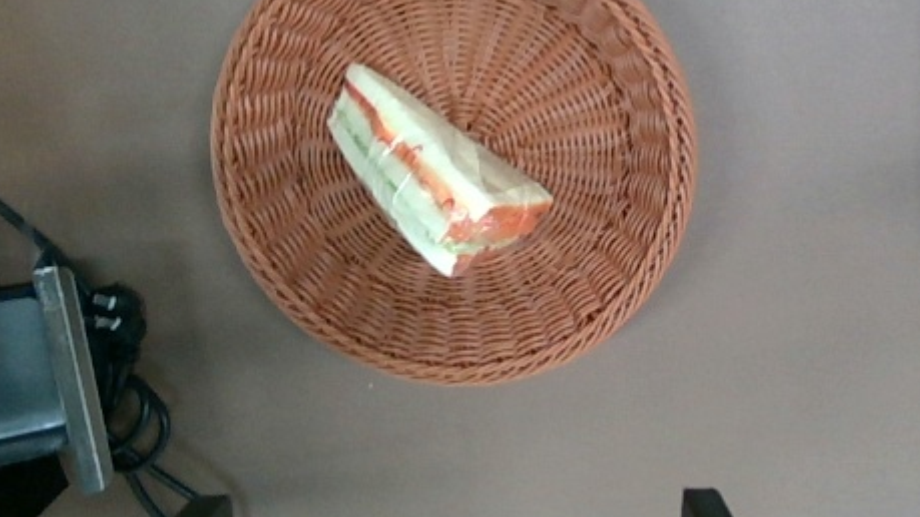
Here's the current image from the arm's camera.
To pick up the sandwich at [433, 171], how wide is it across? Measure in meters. 0.069 m
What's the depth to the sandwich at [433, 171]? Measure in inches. 17.4 in
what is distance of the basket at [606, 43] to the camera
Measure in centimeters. 48.2 cm
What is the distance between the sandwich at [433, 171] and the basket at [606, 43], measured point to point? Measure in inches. 5.3 in
